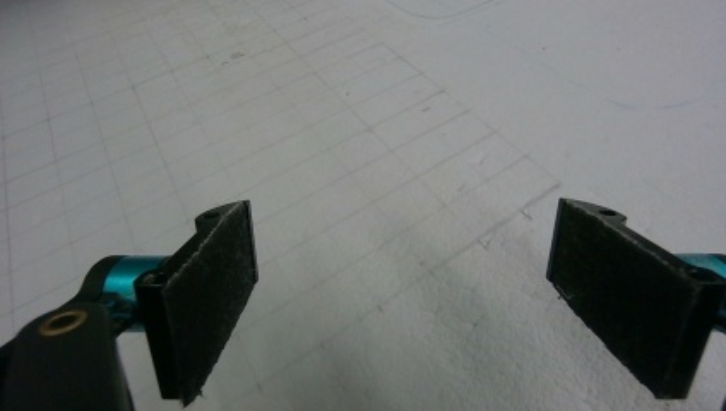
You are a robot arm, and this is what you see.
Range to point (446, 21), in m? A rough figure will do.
0.24

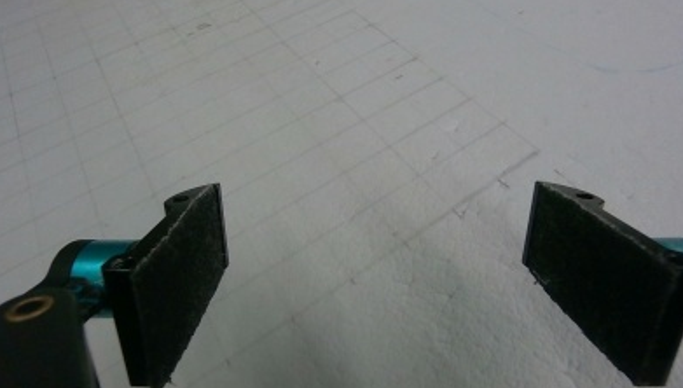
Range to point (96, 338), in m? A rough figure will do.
0.12

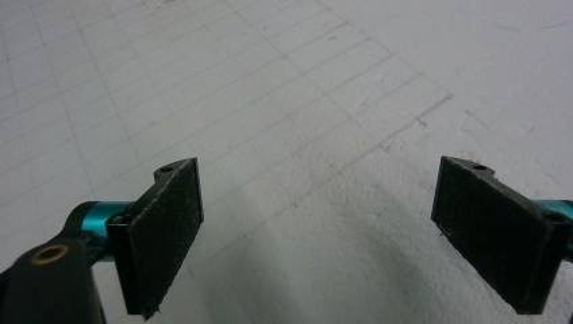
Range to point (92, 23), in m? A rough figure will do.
0.21

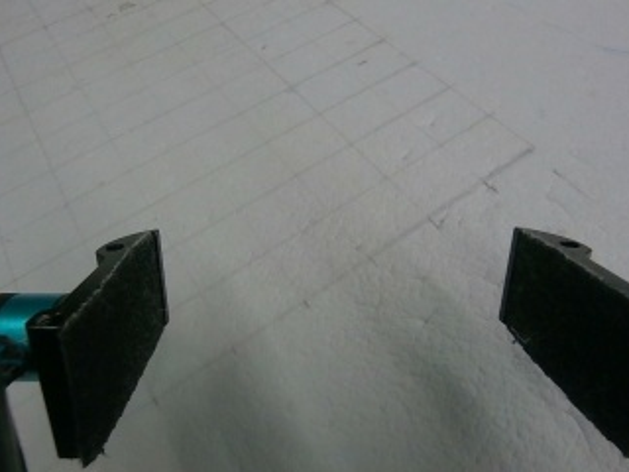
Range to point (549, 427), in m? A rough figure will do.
0.10

